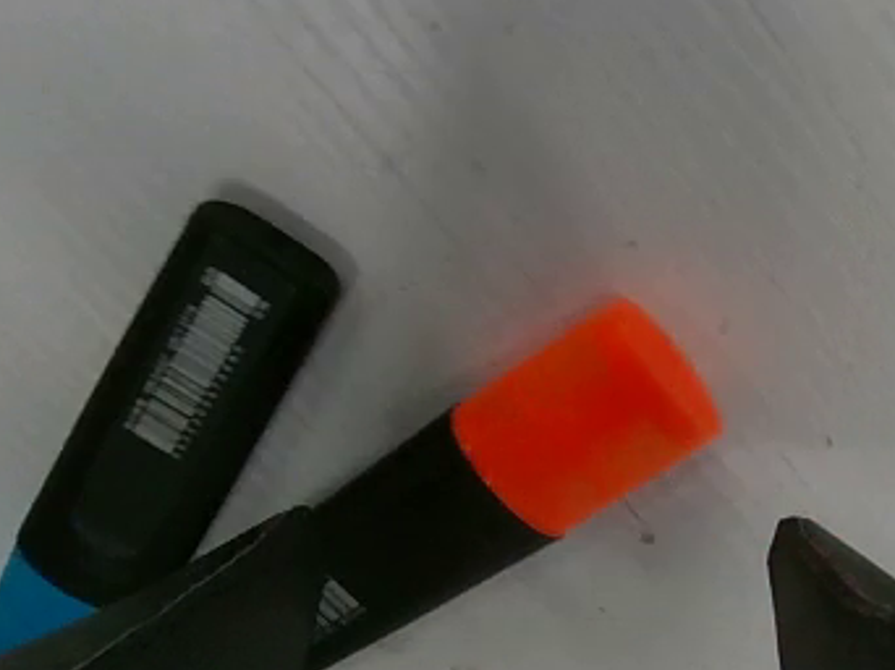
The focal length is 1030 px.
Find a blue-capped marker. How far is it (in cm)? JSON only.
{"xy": [168, 435], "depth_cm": 16.0}
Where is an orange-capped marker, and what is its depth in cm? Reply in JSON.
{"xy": [508, 472], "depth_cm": 15.4}
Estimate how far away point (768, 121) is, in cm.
14.1
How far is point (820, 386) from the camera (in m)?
0.160
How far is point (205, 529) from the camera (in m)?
0.175
